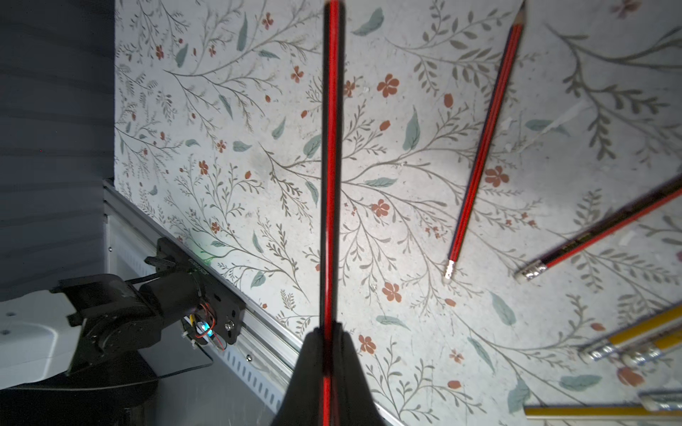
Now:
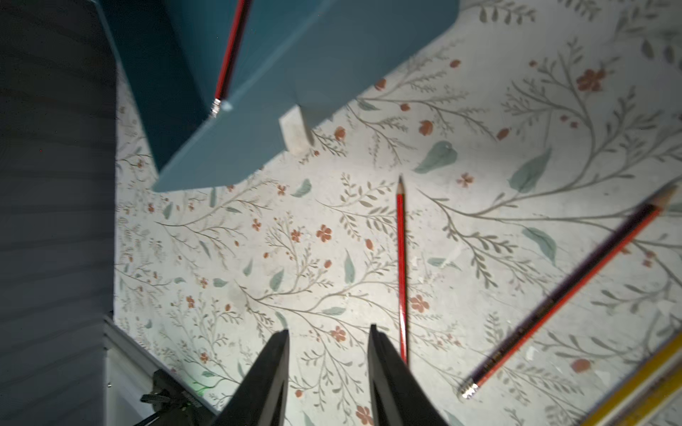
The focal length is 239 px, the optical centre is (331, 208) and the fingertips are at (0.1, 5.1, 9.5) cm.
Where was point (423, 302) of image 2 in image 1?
[502, 174]
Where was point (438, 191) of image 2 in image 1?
[576, 24]
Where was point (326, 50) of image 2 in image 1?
out of view
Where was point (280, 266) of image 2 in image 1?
[320, 128]
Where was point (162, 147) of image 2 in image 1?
out of view
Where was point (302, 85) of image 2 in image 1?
out of view
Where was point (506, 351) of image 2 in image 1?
[598, 233]
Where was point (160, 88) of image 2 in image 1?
out of view
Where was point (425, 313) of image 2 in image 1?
[501, 188]
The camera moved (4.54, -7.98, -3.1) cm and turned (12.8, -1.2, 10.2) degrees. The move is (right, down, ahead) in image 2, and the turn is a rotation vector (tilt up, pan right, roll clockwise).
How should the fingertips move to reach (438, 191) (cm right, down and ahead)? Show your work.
Same point in image 1: (576, 24)
Lens distortion: small
Corrected for the turn = (576, 24) rotated by (-12.8, 1.2, -10.2) degrees = (522, 61)
Parallax in y = 61 - 191 = -130 px
Pixels from centre = 61 - 208 = -147 px
Depth = (focal length * move down - pixels from centre * move ahead) / parallax = (239 * (-7.98) - (-147) * (-3.1)) / (-130) = (-1907.22 - 455.7) / (-130) = -2362.92 / (-130) = 18.2 cm
Right of the camera = (x - centre x) * depth / focal length = (438 - 331) * 18.2 / 239 = 8.1 cm
Down from the camera = (y - centre y) * depth / focal length = (191 - 208) * 18.2 / 239 = -1.3 cm
Offset = (right, down, depth) - fingertips = (8.1, -1.3, 18.2) - (0.1, 5.1, 9.5) = (8.0, -6.4, 8.7) cm
Between the fingers? no
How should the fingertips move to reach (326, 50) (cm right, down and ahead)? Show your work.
Same point in image 1: out of view, so can't triangulate
Depth ≈ 10.2 cm
Right of the camera ≈ -0.2 cm
Down from the camera ≈ -6.3 cm
Offset = (right, down, depth) - fingertips = (-0.2, -6.3, 10.2) - (0.1, 5.1, 9.5) = (-0.3, -11.4, 0.7) cm
Between the fingers? no
